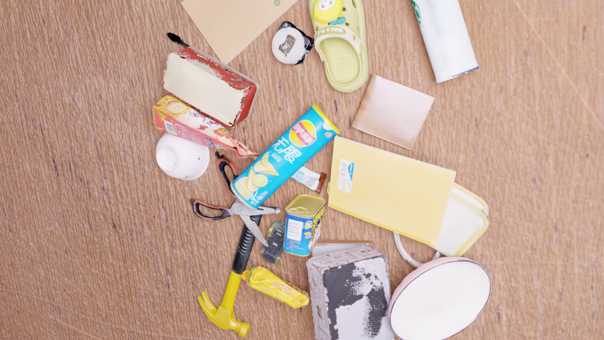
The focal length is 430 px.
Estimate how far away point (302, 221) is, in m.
0.778
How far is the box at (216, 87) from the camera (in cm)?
80.5
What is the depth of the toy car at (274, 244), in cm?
86.7
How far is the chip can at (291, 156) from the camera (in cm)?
77.8
